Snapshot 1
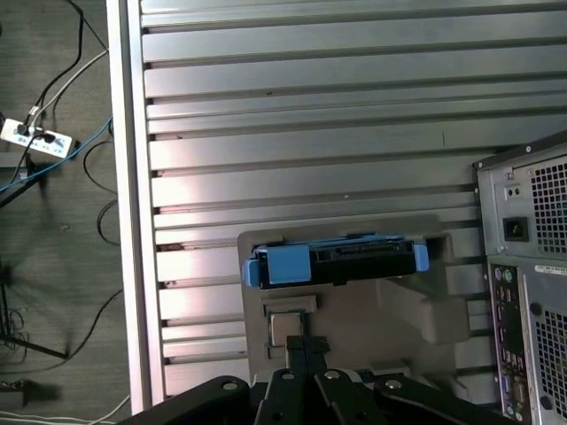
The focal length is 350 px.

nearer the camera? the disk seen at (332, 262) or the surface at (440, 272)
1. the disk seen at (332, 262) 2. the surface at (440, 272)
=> 1.
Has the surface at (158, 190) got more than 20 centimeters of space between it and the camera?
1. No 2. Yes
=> 2.
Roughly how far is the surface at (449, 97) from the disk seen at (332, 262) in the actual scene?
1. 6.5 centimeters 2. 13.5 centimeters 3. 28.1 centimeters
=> 3.
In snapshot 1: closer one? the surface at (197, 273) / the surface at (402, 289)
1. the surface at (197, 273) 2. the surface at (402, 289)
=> 2.
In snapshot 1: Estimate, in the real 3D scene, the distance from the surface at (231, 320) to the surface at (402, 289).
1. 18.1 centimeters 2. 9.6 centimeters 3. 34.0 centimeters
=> 1.
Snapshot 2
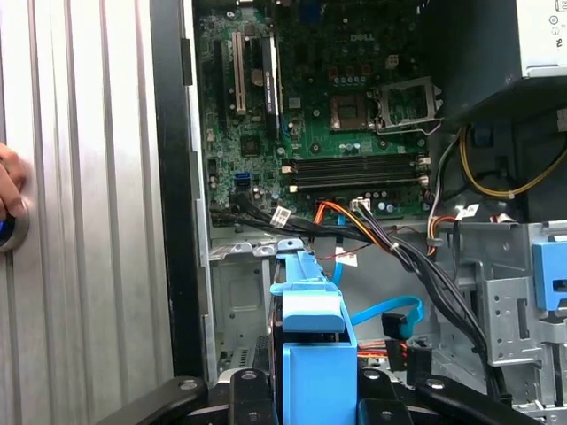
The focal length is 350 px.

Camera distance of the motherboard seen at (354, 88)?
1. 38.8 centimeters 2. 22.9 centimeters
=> 1.
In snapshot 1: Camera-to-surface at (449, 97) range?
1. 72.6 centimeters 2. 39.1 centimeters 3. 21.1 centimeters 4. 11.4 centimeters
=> 2.
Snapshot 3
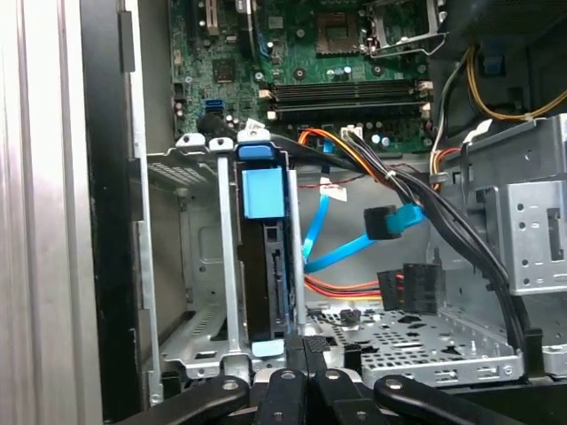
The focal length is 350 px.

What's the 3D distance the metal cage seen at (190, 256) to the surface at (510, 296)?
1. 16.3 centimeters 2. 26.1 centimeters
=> 2.
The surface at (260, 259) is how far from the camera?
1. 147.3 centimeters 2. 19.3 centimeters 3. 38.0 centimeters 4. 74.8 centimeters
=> 2.
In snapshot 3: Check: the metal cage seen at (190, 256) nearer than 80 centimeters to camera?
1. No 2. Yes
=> 2.
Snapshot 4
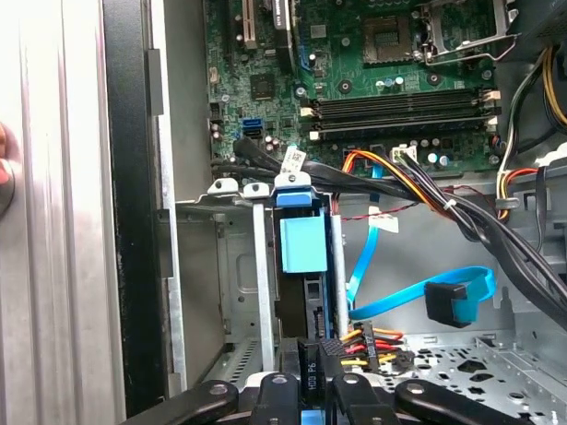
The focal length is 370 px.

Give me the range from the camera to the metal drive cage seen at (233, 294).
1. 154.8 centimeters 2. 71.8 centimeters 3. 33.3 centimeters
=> 3.
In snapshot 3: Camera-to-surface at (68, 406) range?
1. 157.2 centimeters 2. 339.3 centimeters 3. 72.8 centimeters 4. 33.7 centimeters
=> 4.
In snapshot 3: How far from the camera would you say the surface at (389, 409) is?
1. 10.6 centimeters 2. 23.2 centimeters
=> 1.
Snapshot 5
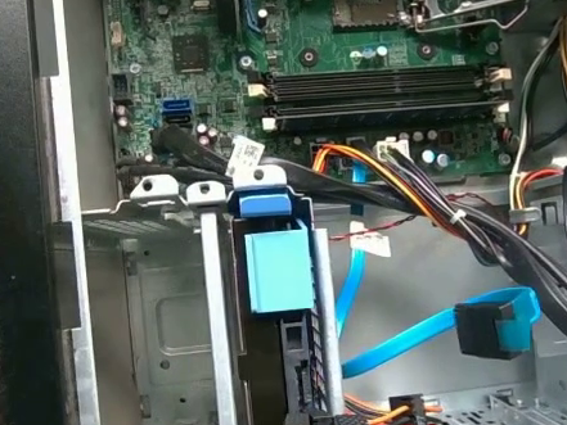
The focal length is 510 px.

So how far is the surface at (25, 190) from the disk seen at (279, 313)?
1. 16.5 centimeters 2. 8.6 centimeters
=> 2.
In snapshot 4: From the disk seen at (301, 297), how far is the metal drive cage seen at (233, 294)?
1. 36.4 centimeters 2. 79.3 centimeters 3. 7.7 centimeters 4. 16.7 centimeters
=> 4.
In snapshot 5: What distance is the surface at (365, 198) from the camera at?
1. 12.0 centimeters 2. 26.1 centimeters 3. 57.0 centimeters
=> 2.
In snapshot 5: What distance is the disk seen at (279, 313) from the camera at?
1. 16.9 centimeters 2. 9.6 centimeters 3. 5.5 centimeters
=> 1.
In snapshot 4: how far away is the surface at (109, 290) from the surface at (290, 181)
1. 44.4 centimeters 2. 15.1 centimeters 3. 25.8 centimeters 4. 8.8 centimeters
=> 3.
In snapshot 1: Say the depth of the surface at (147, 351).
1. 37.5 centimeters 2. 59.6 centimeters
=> 1.
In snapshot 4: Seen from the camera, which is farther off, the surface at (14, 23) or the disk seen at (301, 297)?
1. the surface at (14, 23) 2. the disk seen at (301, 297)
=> 1.
